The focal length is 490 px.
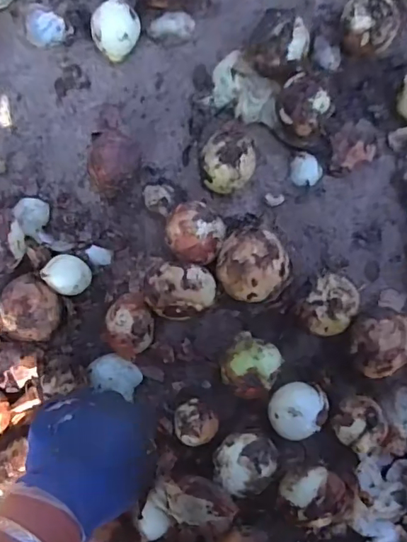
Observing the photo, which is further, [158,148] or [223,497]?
[158,148]

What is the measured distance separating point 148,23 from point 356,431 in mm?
469

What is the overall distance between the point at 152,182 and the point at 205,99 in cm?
9.9

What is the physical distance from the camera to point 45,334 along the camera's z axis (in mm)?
473

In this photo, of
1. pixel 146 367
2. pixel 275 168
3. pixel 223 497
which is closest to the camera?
pixel 223 497

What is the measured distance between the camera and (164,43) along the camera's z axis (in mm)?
561

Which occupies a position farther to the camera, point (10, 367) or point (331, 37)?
point (331, 37)

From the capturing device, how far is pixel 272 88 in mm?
566

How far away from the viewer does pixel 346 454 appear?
0.515m

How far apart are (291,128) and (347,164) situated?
72 millimetres

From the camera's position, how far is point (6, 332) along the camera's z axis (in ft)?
1.542

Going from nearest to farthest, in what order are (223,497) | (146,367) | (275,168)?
(223,497)
(146,367)
(275,168)

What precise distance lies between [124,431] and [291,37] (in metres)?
0.409

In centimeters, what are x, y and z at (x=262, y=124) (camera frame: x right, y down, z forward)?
(6.1, -14.8, 56.2)

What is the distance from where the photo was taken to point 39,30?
1.763 ft

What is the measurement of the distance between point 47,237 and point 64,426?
0.223 m

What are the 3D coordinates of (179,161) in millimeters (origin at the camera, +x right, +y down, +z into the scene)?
(-27, -107, 539)

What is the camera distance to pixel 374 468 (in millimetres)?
513

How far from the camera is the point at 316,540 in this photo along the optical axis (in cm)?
49.8

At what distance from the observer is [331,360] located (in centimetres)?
53.3

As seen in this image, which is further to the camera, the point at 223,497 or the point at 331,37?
the point at 331,37

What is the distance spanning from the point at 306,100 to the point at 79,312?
12.12 inches

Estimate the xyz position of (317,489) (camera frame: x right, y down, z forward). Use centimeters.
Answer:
(11.3, 22.1, 46.7)
